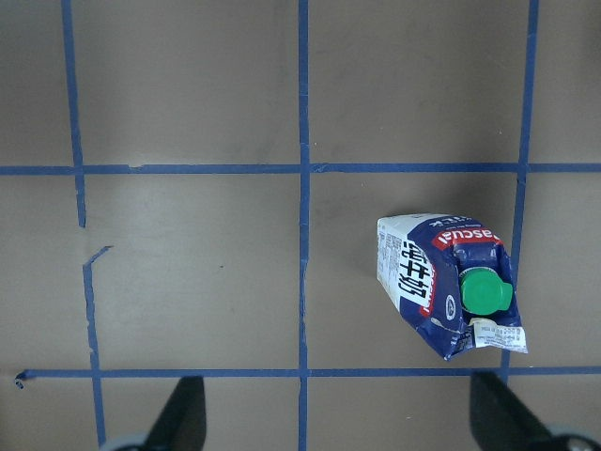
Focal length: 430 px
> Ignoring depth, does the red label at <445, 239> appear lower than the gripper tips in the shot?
No.
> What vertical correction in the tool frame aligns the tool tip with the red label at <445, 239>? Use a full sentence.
The up/down offset of the red label at <445, 239> from the tool axis, in the gripper frame, is 1.3 inches up.
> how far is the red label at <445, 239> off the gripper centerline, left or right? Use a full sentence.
Centering the tool tip on the red label at <445, 239> calls for a sideways translation of 3.7 inches to the right.
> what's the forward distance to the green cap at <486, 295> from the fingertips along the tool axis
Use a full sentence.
The fingertips would draw even with the green cap at <486, 295> after a forward move of 5.6 inches.
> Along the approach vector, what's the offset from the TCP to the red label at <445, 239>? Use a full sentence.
The axial distance from the jaws to the red label at <445, 239> is 6.5 inches.
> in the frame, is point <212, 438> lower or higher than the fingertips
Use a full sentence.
Point <212, 438> is lower in the frame.
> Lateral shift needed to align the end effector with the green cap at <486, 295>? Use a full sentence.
Measured sideways from the fingers, the position of the green cap at <486, 295> is 4.5 inches to the right.
